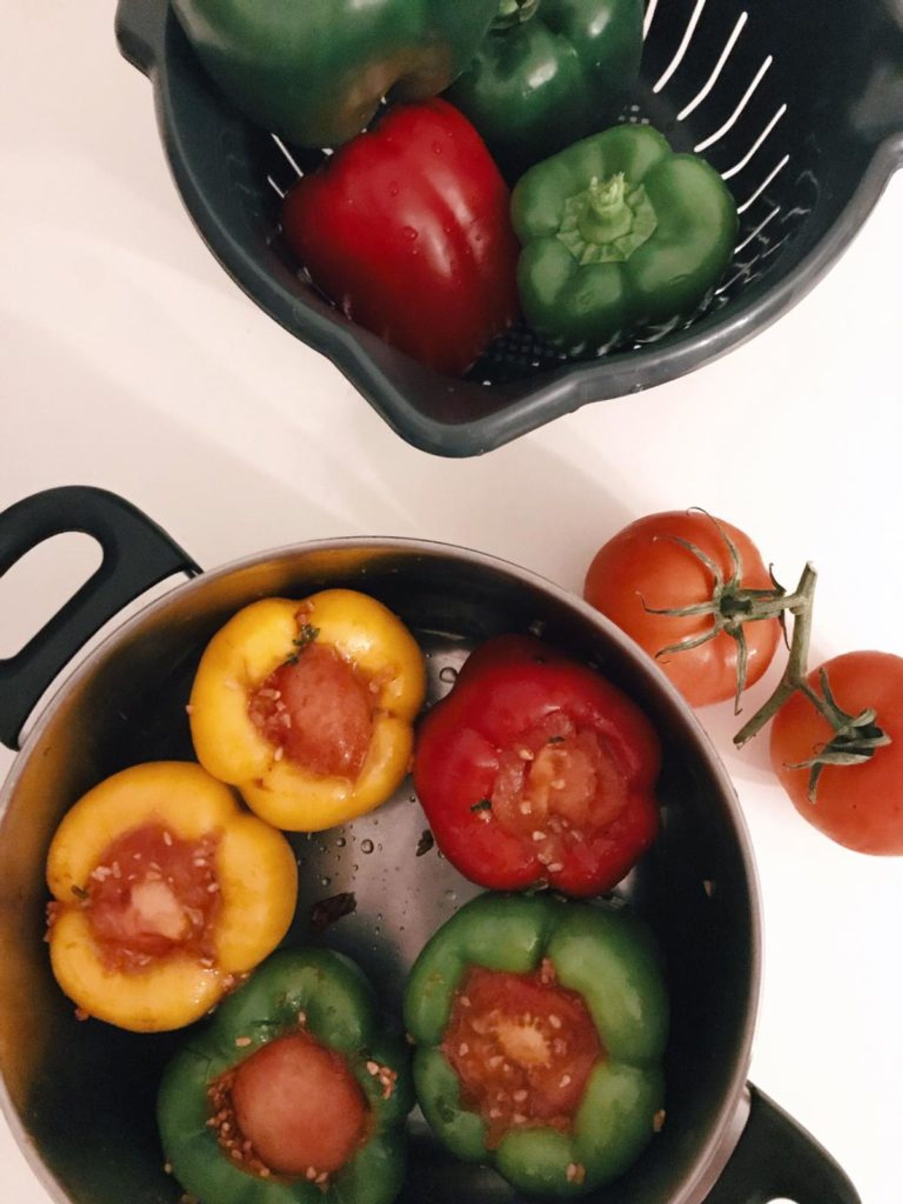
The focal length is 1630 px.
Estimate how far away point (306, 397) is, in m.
0.540
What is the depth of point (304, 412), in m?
0.540
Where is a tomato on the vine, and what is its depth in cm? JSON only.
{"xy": [691, 600], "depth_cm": 49.5}
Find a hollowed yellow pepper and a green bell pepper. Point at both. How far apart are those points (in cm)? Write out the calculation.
Hollowed yellow pepper: pixel (155, 896), depth ≈ 50.0 cm
Green bell pepper: pixel (609, 1003), depth ≈ 49.9 cm
Gap in the image plane ≈ 14.3 cm
Depth gap = 50.0 - 49.9 = 0.1 cm
Total distance = √(gap in the image plane² + depth gap²) = √(14.3² + 0.1²) = 14.3 cm
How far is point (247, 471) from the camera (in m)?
0.538
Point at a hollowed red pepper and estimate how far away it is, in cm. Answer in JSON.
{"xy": [537, 771], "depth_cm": 50.5}
